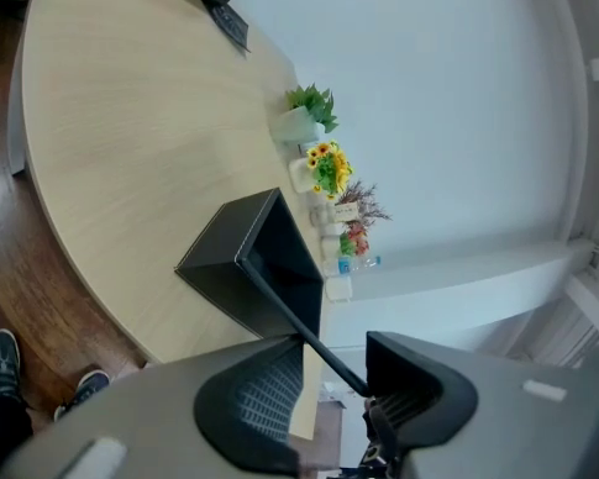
<question>Need the closer of point (213, 258) and point (469, 214) to the camera.</question>
<answer>It looks like point (213, 258) is nearer.</answer>
<question>Tell me the distance from the camera to point (508, 221). Answer in centimeters. Round it.</question>
<answer>Roughly 78 centimeters from the viewpoint.</answer>
<question>Tell me the distance between point (469, 214) and point (462, 221). Answer in centimeters. Round it.</question>
<answer>Estimated: 7 centimeters.</answer>
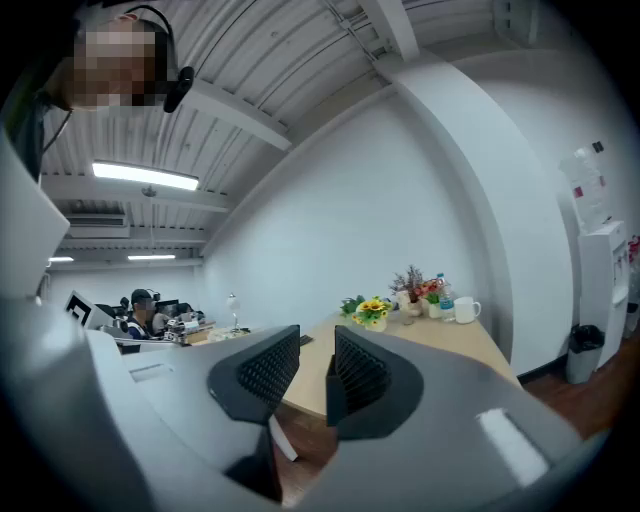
<question>Need the closer of point (205, 254) and point (372, 177) to the camera.</question>
<answer>It looks like point (372, 177) is nearer.</answer>
<question>Tell me the distance from the camera to point (323, 331). Answer in centimeters. Round it.</question>
<answer>Roughly 90 centimeters from the viewpoint.</answer>
<question>Tell me the distance between point (323, 331) and point (372, 177). Answer in centimeters. Round it.</question>
<answer>Estimated: 127 centimeters.</answer>
